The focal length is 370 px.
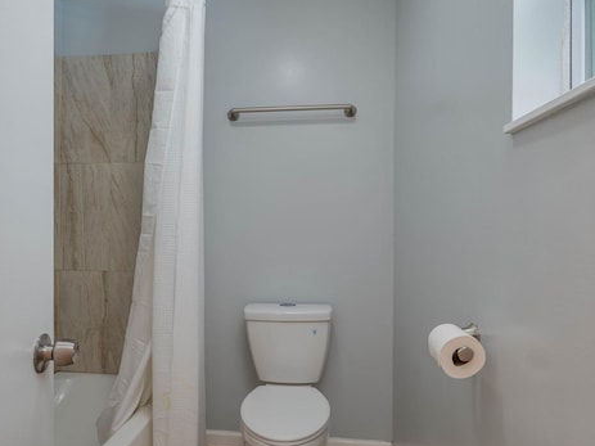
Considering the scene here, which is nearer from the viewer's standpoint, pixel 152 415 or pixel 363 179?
pixel 152 415

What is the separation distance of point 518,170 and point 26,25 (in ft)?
3.08

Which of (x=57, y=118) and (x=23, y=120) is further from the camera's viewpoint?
(x=57, y=118)

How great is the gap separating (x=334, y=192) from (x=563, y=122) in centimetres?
124

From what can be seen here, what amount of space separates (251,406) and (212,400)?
23.1 inches

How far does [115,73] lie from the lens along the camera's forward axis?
1807mm

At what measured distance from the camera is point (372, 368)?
72.8 inches

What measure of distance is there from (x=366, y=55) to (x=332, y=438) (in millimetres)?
1921

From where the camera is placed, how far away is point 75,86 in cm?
180

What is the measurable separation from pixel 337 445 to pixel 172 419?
909 millimetres

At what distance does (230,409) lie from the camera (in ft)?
5.98

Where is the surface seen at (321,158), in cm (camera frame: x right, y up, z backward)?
(11, 32, -188)

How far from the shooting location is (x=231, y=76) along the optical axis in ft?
6.22

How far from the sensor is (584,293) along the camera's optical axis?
2.00ft

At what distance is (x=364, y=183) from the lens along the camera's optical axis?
1881 millimetres

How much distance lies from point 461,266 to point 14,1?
112 centimetres

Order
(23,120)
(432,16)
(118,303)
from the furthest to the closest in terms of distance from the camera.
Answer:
(118,303) > (432,16) > (23,120)

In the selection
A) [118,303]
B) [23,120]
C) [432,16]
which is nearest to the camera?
[23,120]

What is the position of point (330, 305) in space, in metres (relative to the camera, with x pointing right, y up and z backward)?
(0.16, -0.41, -1.85)

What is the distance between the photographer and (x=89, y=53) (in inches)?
74.5

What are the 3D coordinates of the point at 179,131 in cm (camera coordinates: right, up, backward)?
(-47, 36, -143)

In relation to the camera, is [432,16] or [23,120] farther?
[432,16]

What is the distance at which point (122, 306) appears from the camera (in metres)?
1.77
